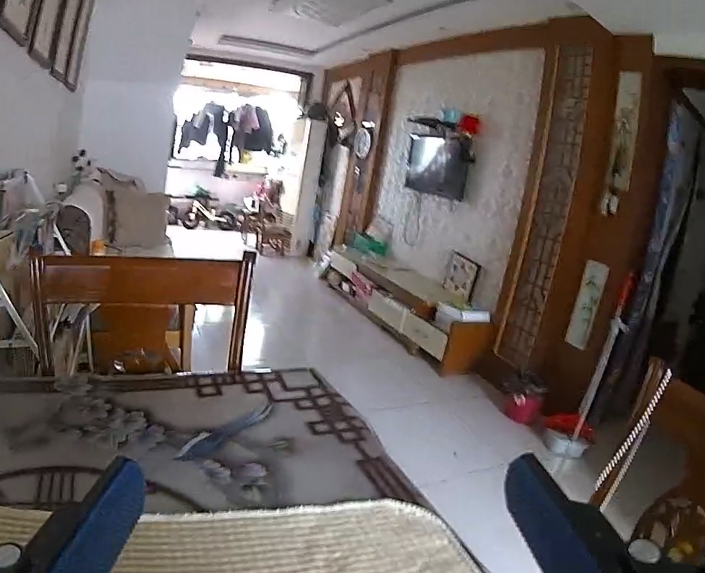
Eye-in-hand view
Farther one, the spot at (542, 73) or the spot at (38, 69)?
spot at (542, 73)
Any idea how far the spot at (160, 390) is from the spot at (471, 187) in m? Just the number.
2.83
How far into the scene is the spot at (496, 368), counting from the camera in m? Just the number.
2.70
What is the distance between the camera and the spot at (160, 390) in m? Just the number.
0.66
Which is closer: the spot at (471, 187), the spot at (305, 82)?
spot at (471, 187)
